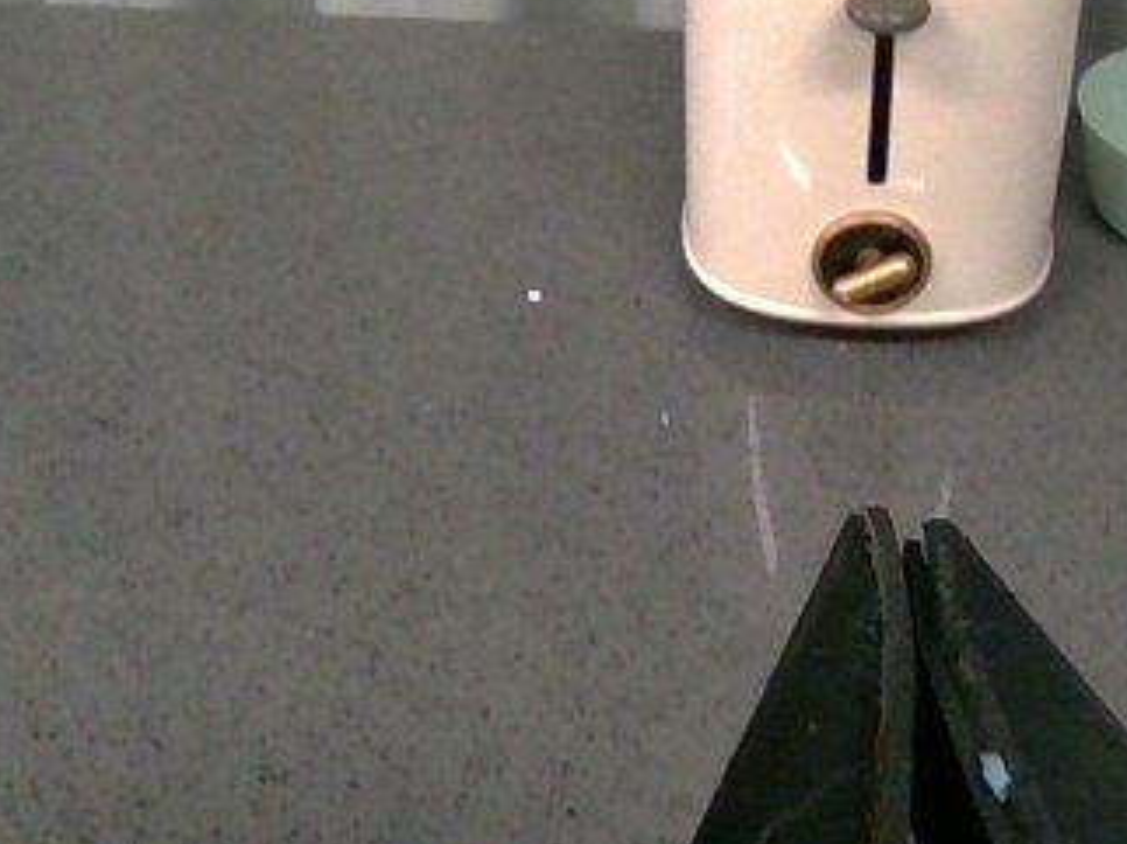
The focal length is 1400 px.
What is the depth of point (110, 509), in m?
0.427
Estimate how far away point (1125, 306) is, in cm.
52.2
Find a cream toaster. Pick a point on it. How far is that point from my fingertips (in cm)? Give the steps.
Where the fingertips would meet: at (888, 566), depth ≈ 10.2 cm
Cream toaster: at (880, 40), depth ≈ 41.9 cm
Forward = object depth − fingertip depth = 41.9 − 10.2 = 31.7 cm
Right of the fingertips ≈ 2.5 cm
Down from the fingertips ≈ -9.1 cm
Distance = √(forward² + right² + down²) = √(31.7² + 2.5² + (-9.1)²) = 33.1 cm
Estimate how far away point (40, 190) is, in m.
0.588
